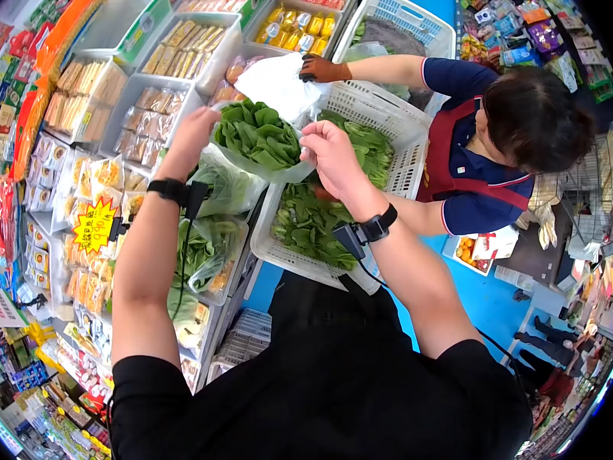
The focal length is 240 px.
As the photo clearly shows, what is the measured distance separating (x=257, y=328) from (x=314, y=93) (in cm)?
136.7

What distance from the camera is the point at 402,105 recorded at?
25.20 inches

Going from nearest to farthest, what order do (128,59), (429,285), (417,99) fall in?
1. (429,285)
2. (128,59)
3. (417,99)

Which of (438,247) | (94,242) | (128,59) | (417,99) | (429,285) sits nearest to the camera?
(429,285)

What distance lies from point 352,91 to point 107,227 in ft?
2.587

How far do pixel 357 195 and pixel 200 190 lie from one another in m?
0.274

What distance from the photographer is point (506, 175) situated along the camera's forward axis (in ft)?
1.206

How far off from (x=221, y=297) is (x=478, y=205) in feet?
2.628

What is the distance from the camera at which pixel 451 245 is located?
158.3 centimetres

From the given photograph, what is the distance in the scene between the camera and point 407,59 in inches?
17.88

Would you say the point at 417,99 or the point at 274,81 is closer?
the point at 274,81

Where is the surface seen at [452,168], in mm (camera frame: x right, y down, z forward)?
(391, -158, 524)

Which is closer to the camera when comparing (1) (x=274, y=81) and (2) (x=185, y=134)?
(2) (x=185, y=134)

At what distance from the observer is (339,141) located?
13.69 inches

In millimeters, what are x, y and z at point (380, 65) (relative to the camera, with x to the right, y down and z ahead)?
(211, -439, 500)

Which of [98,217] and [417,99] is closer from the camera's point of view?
[98,217]

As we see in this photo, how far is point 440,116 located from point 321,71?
0.365m

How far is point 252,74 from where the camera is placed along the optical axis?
61.1cm

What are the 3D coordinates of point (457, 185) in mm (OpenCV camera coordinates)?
(399, -111, 520)

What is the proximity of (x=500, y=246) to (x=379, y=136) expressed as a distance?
4.896ft

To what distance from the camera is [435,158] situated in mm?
594

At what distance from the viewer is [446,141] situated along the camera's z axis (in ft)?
1.729

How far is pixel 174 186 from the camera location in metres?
0.344
